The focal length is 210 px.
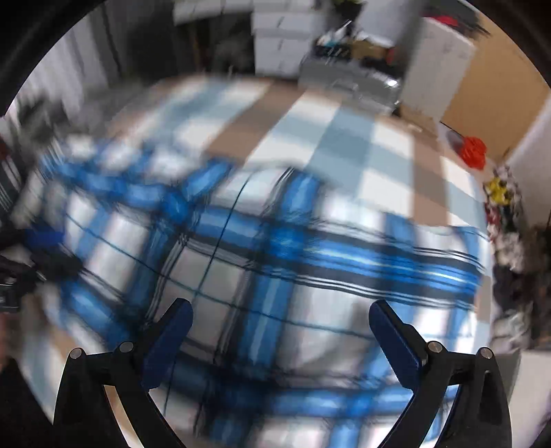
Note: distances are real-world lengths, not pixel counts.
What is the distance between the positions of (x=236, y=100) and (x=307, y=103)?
121 mm

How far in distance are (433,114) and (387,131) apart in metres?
1.034

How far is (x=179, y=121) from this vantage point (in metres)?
0.282

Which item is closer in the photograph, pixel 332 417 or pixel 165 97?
pixel 332 417

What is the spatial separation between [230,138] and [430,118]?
3.902ft

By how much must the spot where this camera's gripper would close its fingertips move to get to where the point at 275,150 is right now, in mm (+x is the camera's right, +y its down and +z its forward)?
(-8, -147, 119)

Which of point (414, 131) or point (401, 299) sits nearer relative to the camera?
point (401, 299)

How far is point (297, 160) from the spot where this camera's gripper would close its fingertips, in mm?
173

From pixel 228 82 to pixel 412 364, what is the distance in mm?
490

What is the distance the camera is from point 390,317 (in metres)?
0.088

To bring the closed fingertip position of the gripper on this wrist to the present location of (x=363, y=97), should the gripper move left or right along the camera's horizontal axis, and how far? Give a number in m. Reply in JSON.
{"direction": "right", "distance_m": 0.383}

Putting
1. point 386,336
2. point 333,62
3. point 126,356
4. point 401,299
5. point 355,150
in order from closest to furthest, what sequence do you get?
point 126,356, point 386,336, point 401,299, point 355,150, point 333,62

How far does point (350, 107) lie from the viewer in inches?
11.70

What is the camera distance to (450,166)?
254mm

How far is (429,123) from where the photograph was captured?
799 mm

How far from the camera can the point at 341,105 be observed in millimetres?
297

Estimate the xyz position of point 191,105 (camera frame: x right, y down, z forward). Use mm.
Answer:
(-163, -242, 303)

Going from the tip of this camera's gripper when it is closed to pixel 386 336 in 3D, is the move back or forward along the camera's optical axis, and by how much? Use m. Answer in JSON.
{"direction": "back", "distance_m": 0.043}

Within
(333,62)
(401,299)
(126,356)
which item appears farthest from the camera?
(333,62)

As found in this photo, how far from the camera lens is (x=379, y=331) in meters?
0.095

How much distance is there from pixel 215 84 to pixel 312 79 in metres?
0.717

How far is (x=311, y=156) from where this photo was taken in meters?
0.244

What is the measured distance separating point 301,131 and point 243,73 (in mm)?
1363

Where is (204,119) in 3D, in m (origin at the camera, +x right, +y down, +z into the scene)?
(-0.122, -0.188, 0.280)

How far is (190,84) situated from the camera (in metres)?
0.347

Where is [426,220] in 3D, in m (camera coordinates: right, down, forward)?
(0.171, -0.021, 0.208)

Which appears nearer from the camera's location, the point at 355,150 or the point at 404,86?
the point at 355,150
